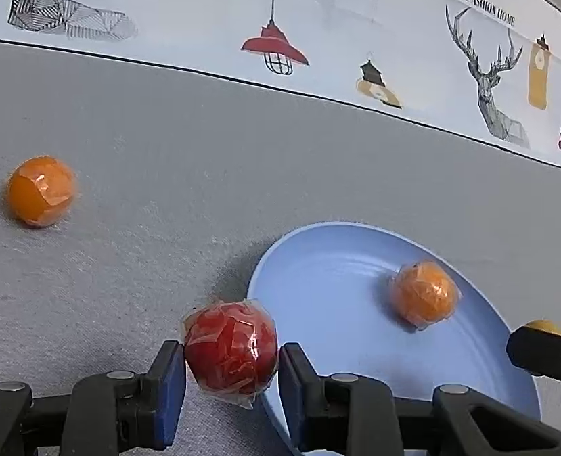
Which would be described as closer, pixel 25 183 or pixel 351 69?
pixel 25 183

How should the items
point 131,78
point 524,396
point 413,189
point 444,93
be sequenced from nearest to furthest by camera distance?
point 524,396 < point 131,78 < point 413,189 < point 444,93

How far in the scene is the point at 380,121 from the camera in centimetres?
53.9

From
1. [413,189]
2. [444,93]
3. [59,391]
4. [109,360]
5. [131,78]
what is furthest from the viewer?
[444,93]

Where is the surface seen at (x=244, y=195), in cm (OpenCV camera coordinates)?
(-2.5, -2.2, 34.8)

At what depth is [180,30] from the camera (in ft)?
1.56

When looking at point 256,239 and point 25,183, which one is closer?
point 25,183

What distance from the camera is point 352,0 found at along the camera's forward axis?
0.58m

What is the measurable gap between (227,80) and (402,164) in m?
0.19

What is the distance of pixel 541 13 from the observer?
2.425 ft

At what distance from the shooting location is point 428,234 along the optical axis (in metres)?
0.41

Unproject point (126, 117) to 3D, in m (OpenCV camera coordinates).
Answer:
(-0.113, -0.083, 0.356)

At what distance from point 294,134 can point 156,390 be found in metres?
0.35

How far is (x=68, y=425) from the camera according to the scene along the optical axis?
0.08 metres

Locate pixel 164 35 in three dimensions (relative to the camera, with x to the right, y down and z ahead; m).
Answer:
(-0.112, -0.191, 0.462)

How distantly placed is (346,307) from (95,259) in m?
0.15

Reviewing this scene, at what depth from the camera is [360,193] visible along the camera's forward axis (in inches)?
16.34

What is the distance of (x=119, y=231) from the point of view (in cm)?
27.5

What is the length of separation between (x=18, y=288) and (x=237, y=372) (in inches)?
5.34

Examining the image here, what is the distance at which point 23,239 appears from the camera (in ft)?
0.78

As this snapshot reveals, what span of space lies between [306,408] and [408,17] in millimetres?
629

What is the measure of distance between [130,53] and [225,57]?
3.95 inches

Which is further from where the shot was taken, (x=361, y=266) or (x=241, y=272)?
(x=361, y=266)
